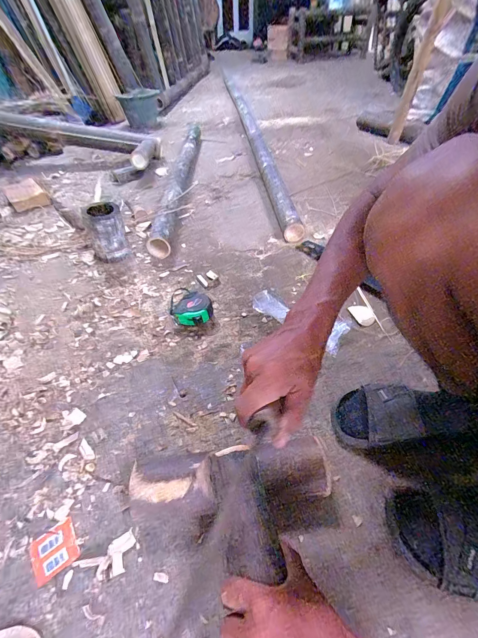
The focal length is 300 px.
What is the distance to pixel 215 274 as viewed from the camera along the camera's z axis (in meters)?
0.820

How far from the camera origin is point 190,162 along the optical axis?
4.151ft

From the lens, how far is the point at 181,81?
7.355ft

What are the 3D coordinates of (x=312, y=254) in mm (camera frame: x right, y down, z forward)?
(212, -187, 880)

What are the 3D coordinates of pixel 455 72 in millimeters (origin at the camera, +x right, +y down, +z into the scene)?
(1036, -1177, 1451)

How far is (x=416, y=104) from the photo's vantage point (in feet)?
4.878

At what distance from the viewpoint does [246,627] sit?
27.9 centimetres

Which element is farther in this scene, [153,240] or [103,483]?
[153,240]

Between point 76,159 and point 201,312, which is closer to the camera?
point 201,312

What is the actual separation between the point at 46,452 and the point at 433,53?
1.958m

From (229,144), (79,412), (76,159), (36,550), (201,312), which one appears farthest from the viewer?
(229,144)

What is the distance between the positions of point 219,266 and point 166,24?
210.3cm

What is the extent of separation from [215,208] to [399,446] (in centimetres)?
90.9

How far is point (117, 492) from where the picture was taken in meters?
0.455

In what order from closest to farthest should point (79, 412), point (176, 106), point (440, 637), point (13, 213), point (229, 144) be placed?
point (440, 637)
point (79, 412)
point (13, 213)
point (229, 144)
point (176, 106)

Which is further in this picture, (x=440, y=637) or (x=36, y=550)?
(x=36, y=550)

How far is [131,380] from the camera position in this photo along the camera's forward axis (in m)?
0.599

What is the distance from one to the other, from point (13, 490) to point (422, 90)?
2.070m

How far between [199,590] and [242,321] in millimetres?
471

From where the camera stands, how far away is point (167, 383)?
59.4 cm

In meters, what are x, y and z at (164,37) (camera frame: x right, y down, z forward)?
(-0.469, -1.770, 1.909)

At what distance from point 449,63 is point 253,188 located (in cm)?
118.6

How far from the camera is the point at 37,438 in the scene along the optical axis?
20.21 inches
